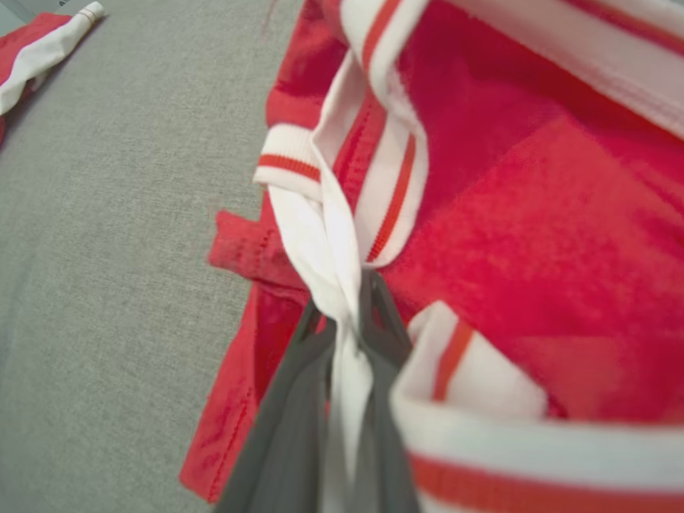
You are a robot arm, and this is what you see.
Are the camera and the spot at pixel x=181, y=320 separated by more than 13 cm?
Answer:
Yes.
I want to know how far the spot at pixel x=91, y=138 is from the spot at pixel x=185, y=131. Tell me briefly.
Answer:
Roughly 8.9 cm.
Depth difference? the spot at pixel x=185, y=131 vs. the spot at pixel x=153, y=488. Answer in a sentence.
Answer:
The spot at pixel x=185, y=131 is farther by 6.8 cm.
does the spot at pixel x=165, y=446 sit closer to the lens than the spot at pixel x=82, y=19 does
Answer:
Yes.
